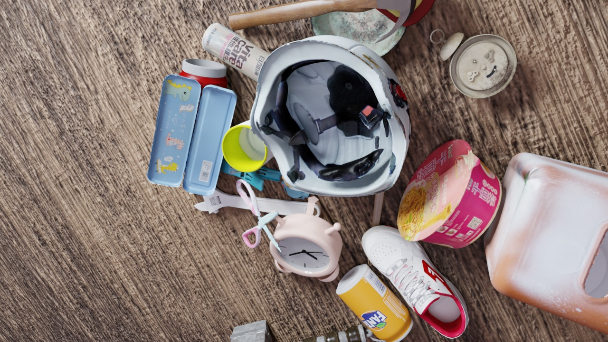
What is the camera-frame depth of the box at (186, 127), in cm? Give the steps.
Edge pixels: (196, 80), (169, 186)
Physical size across the line of sight ~ 19.3 cm
Size in pixels = sqrt((196 - 169)**2 + (186 - 80)**2) = 109 px
Focal length ~ 440 px
Depth = focal length * physical size / size in pixels = 440 * 19.3 / 109 = 77.9 cm
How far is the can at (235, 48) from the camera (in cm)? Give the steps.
Edge pixels: (204, 31), (261, 66)
Physical size across the line of sight ~ 11.7 cm
Size in pixels = sqrt((261 - 204)**2 + (66 - 31)**2) = 67 px
Depth = focal length * physical size / size in pixels = 440 * 11.7 / 67 = 76.8 cm
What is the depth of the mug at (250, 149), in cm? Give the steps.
Edge pixels: (229, 128), (258, 170)
Physical size across the line of sight ~ 8.9 cm
Size in pixels = sqrt((258 - 229)**2 + (170 - 128)**2) = 51 px
Depth = focal length * physical size / size in pixels = 440 * 8.9 / 51 = 76.8 cm
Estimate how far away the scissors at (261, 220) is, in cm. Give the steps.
Edge pixels: (243, 179), (252, 248)
Physical size across the line of sight ~ 12.9 cm
Size in pixels = sqrt((252 - 243)**2 + (248 - 179)**2) = 70 px
Depth = focal length * physical size / size in pixels = 440 * 12.9 / 70 = 81.1 cm
